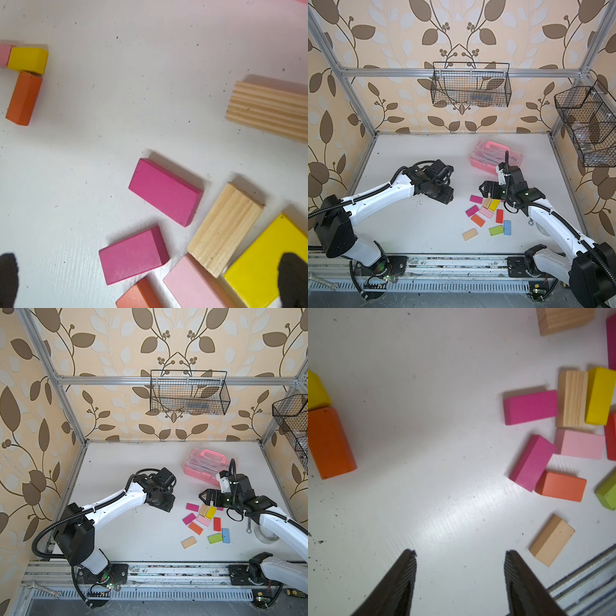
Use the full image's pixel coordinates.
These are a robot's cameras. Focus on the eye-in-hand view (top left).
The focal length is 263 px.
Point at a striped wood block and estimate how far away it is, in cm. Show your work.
Location: (225, 230)
Opposite edges: (201, 265), (247, 193)
Size in the image = sqrt((247 - 201)^2 + (265 - 193)^2) = 85 px
True size: about 6.1 cm
Depth = focal length * true size / size in the image = 263 * 6.1 / 85 = 18.9 cm
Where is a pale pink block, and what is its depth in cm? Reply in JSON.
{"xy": [204, 302], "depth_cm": 19.4}
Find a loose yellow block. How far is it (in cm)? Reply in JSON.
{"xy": [259, 264], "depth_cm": 18.1}
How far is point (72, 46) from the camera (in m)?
0.319
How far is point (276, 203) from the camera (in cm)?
19.4
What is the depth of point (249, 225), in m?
0.188
